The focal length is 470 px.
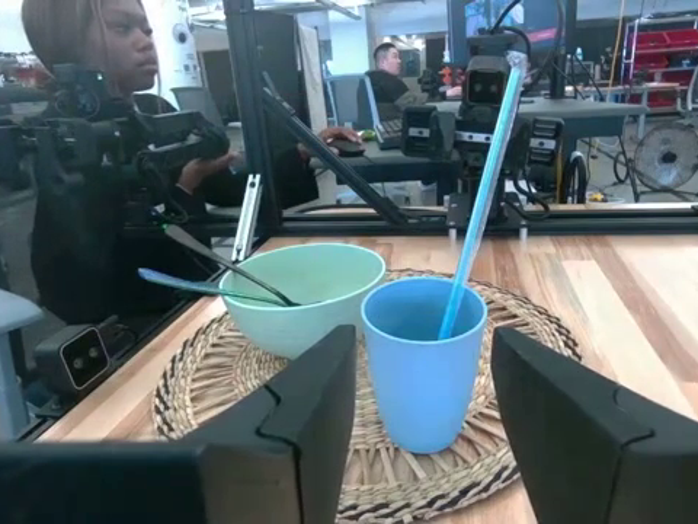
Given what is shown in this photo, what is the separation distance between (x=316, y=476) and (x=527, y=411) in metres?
0.040

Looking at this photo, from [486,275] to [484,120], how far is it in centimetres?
19.0

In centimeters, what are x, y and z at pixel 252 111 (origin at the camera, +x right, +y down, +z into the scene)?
(-15.0, -23.6, 75.2)

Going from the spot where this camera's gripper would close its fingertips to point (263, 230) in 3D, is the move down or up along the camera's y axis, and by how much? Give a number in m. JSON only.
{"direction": "up", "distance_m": 0.072}

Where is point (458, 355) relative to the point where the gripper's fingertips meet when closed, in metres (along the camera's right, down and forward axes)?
(0.046, 0.035, 0.162)

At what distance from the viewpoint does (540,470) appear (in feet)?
0.259

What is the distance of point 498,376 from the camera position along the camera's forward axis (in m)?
0.099

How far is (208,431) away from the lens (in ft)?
0.204

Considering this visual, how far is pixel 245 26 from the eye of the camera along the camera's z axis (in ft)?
2.322

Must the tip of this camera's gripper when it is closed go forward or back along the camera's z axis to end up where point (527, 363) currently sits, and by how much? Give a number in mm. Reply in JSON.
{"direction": "back", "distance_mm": 25}

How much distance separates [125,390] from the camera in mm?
416

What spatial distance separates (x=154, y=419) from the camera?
0.374 metres

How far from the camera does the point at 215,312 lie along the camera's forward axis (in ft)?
1.793

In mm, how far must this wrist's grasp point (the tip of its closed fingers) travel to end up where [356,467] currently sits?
240

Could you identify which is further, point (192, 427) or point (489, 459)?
point (192, 427)

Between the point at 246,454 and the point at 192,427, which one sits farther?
the point at 192,427

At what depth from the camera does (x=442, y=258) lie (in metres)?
0.667

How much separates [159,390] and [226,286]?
0.337ft

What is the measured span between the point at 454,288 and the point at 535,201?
0.550 metres

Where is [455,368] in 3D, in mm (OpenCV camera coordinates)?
(63, 63, 275)

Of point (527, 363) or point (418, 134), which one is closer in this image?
point (527, 363)

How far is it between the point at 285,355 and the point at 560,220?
53.5cm

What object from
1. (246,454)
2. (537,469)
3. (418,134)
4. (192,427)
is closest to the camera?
(246,454)

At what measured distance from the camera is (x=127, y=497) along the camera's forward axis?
0.037 m

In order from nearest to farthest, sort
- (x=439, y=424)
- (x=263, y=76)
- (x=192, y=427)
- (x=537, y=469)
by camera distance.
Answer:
(x=537, y=469), (x=439, y=424), (x=192, y=427), (x=263, y=76)

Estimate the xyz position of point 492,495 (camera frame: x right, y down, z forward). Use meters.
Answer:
(0.088, 0.144, 0.283)
